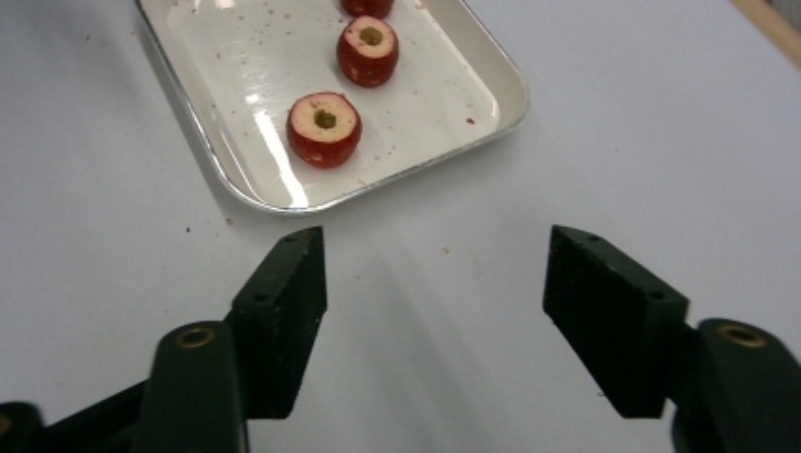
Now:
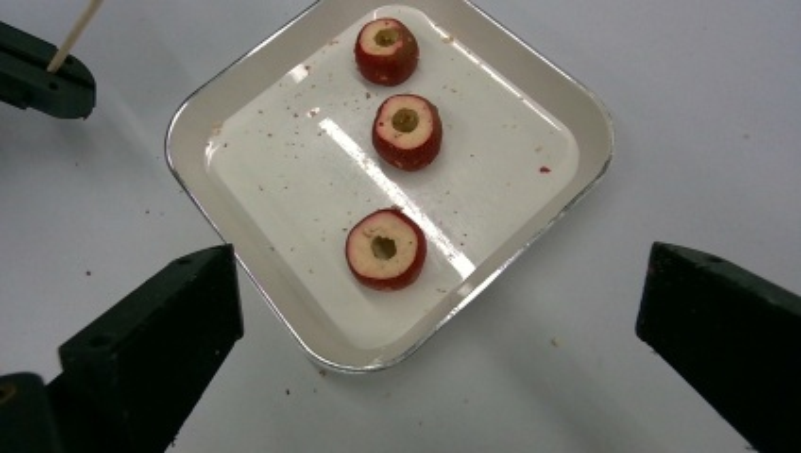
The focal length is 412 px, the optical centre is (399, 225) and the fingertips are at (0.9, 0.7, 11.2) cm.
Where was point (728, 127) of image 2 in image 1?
[607, 139]
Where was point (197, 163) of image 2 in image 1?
[160, 12]
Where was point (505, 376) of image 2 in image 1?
[397, 265]
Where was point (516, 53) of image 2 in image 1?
[470, 28]
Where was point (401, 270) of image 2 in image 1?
[335, 139]
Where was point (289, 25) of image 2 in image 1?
out of view
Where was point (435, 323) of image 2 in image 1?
[352, 191]
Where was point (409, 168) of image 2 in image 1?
[360, 82]
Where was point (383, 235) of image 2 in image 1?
[327, 110]
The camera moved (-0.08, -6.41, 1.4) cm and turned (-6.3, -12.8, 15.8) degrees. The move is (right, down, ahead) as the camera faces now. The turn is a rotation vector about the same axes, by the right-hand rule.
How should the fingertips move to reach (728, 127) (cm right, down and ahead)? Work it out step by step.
Match in image 1: (607, 139)
Lens distortion: small
Without the rotation = (607, 139) rotated by (6.3, 12.8, -15.8) degrees = (704, -6)
Shift in y = -6 - 127 = -133 px
Pixels from centre = -6 - 225 = -231 px
Depth = (focal length * move down - pixels from centre * move ahead) / shift = (412 * (-6.41) - (-231) * 1.4) / (-133) = (-2640.92 - (-323.4)) / (-133) = -2317.52 / (-133) = 17.4 cm
Right of the camera = (x - centre x) * depth / focal length = (728 - 399) * 17.4 / 412 = 13.9 cm
Down from the camera = (y - centre y) * depth / focal length = (127 - 225) * 17.4 / 412 = -4.1 cm
From the fingertips = (right, down, depth) - fingertips = (13.9, -4.1, 17.4) - (0.9, 0.7, 11.2) = (13.0, -4.8, 6.2) cm
Would the fingertips close on that exact spot? no
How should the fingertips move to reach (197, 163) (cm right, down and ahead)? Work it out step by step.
Match in image 1: (160, 12)
Lens distortion: small
Without the rotation = (160, 12) rotated by (6.3, 12.8, -15.8) degrees = (211, 38)
Shift in y = 38 - 163 = -125 px
Pixels from centre = 38 - 225 = -187 px
Depth = (focal length * move down - pixels from centre * move ahead) / shift = (412 * (-6.41) - (-187) * 1.4) / (-125) = (-2640.92 - (-261.8)) / (-125) = -2379.12 / (-125) = 19.0 cm
Right of the camera = (x - centre x) * depth / focal length = (197 - 399) * 19.0 / 412 = -9.3 cm
Down from the camera = (y - centre y) * depth / focal length = (163 - 225) * 19.0 / 412 = -2.9 cm
From the fingertips = (right, down, depth) - fingertips = (-9.3, -2.9, 19.0) - (0.9, 0.7, 11.2) = (-10.2, -3.6, 7.8) cm
Would the fingertips close on that exact spot? no
